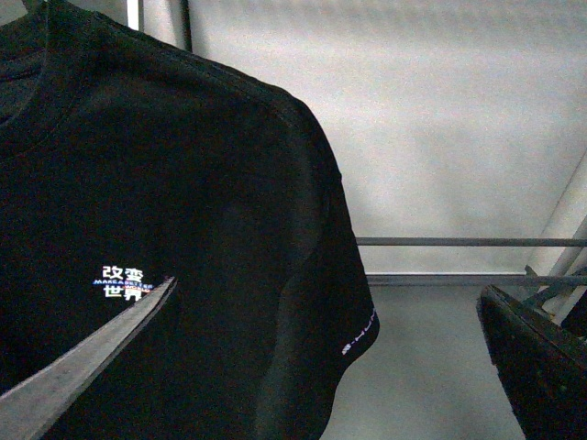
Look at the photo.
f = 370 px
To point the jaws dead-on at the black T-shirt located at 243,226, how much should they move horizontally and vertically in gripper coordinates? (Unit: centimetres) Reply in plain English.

To line the gripper up with the black T-shirt located at 243,226 in its own frame, it should move 4.3 cm left and 5.4 cm down.

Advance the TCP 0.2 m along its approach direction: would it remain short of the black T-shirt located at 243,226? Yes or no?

no

